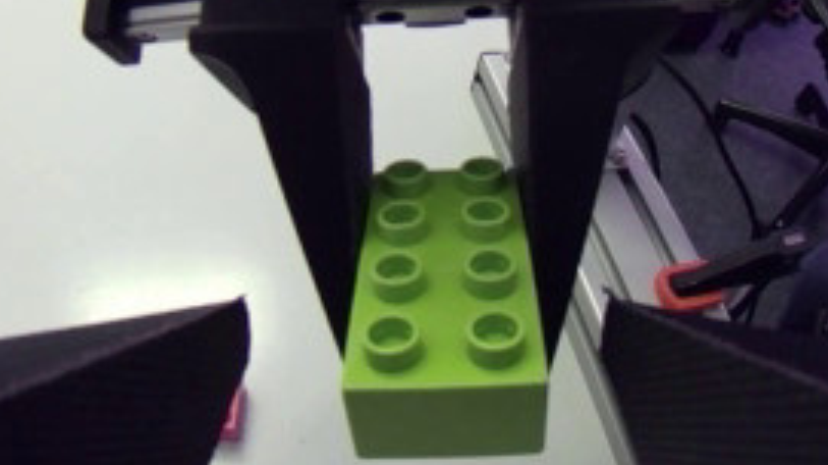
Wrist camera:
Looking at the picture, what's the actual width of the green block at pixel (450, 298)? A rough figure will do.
30mm
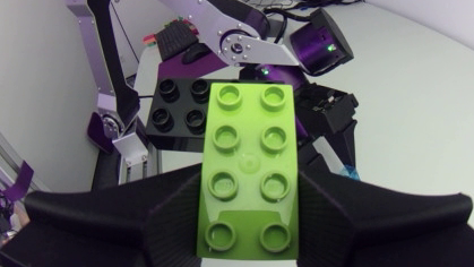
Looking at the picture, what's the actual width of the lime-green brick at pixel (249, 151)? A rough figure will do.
34mm
